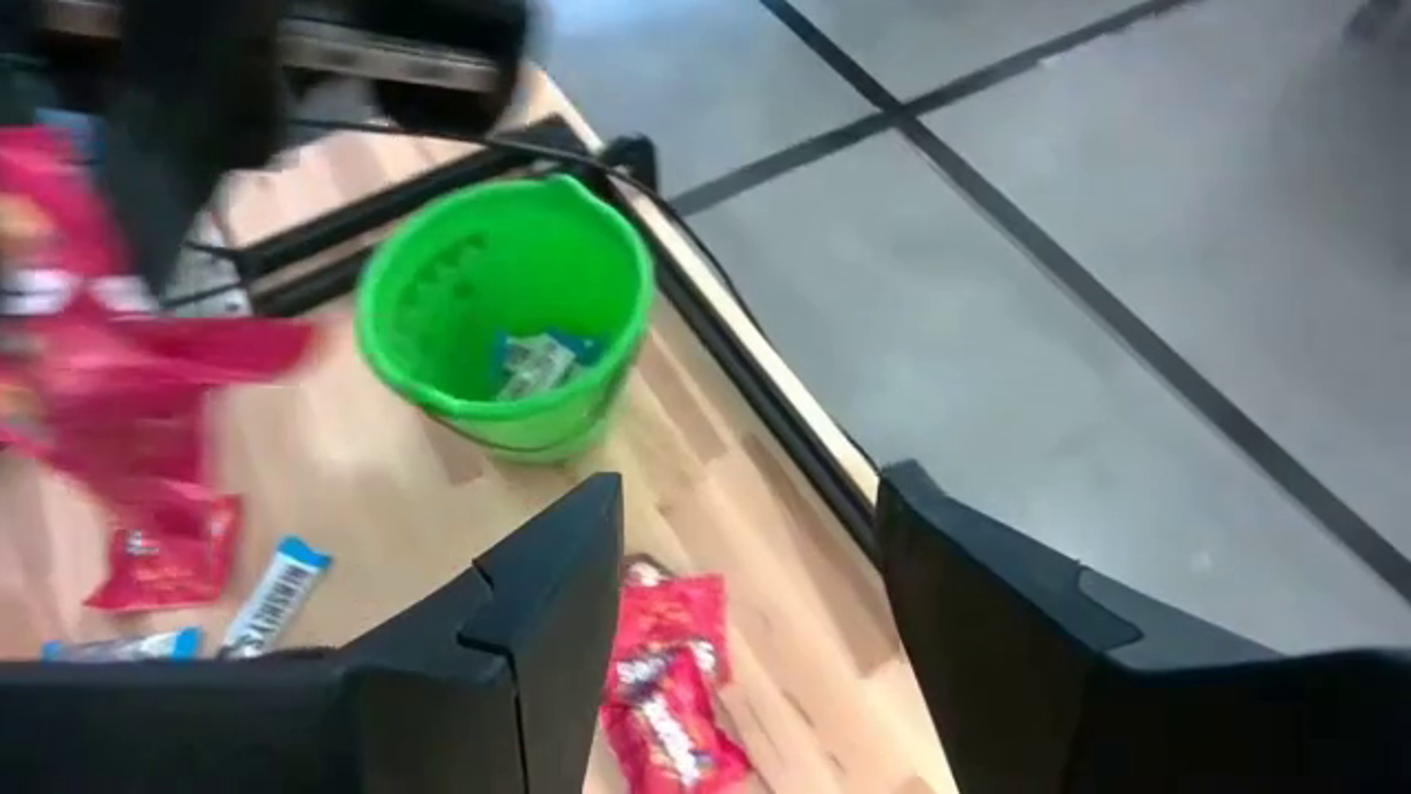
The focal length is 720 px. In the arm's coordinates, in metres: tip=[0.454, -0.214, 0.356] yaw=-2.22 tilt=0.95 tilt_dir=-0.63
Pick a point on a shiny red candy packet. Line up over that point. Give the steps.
Shiny red candy packet: at (677, 757)
Where the gripper would land: (737, 772)
Error right in the image ≈ -0.033 m
Error up in the image ≈ 0.006 m
Image right, in the arm's axes = (cos(yaw), sin(yaw)) = (cos(-2.22), sin(-2.22)) = (-0.605, -0.797)
Image up, in the arm's axes = (-sin(yaw), cos(yaw)) = (0.797, -0.605)
Move = error right × image right + error up × image up = -0.033 × (-0.605, -0.797) + 0.006 × (0.797, -0.605) = (0.025, 0.023) m
Target = tip + move = (0.454, -0.214) + (0.025, 0.023) = (0.479, -0.191) m
Distance to move = √(0.025² + 0.023²) = 0.034 m
Already lined up (within 0.02 m)? 0.034 ≥ 0.02, so no
